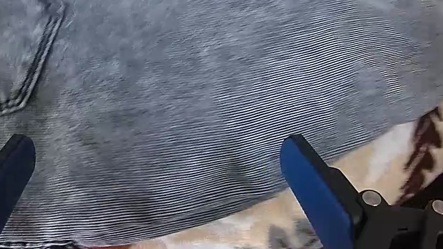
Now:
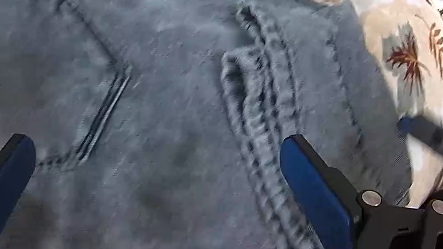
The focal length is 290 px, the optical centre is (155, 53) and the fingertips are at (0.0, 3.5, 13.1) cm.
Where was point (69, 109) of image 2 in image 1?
[7, 56]
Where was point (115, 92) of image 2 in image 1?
[49, 33]
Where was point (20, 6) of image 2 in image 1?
out of view
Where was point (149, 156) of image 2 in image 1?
[87, 93]
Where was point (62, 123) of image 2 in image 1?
[2, 70]
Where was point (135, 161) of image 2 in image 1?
[75, 100]
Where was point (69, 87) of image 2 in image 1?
[7, 38]
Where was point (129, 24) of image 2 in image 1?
out of view
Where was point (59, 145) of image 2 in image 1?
out of view
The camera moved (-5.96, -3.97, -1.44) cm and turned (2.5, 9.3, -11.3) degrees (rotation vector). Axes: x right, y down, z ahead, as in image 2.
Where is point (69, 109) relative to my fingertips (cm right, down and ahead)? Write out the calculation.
Match in image 1: (7, 56)
Lens distortion: too large to triangulate
Depth by eye ≈ 14.7 cm
Right of the camera ≈ -4.6 cm
Down from the camera ≈ 2.9 cm
Offset = (right, down, depth) − fingertips = (-4.6, 2.9, 14.7) − (0.0, 3.5, 13.1) = (-4.6, -0.6, 1.6) cm
Between the fingers? no
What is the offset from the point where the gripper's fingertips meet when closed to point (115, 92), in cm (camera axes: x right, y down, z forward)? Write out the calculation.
Match in image 1: (49, 33)
Lens distortion: small
With the camera's turn undone = (49, 33) rotated by (-2.5, -9.3, 11.3) degrees = (-2, 18)
Disparity in x = -2 − 115 = -117 px
Pixels from centre = -2 − 155 = -157 px
Depth = (focal length × move right − pixels from centre × move ahead) / disparity = (290 × (-5.96) − (-157) × (-1.44)) / (-117) = (-1728.4 − 226.08) / (-117) = -1954.48 / (-117) = 16.7 cm
Right of the camera = (x − centre x) × depth / focal length = (115 − 155) × 16.7 / 290 = -2.3 cm
Down from the camera = (y − centre y) × depth / focal length = (92 − 53) × 16.7 / 290 = 2.2 cm
Offset = (right, down, depth) − fingertips = (-2.3, 2.2, 16.7) − (0.0, 3.5, 13.1) = (-2.3, -1.3, 3.6) cm
Between the fingers? no
